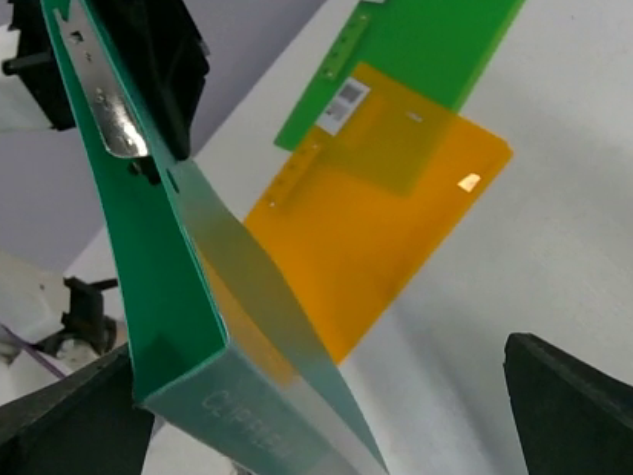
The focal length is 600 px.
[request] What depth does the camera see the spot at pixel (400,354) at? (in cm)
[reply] Approximately 56.4cm.
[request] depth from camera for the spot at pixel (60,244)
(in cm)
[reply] Approximately 96.7cm.
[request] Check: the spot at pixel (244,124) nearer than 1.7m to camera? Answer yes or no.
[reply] Yes.
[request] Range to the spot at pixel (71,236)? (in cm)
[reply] Approximately 96.8cm.
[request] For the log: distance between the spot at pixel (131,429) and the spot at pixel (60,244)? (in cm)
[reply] Approximately 91.7cm.
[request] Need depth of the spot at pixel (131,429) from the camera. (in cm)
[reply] Approximately 12.6cm.
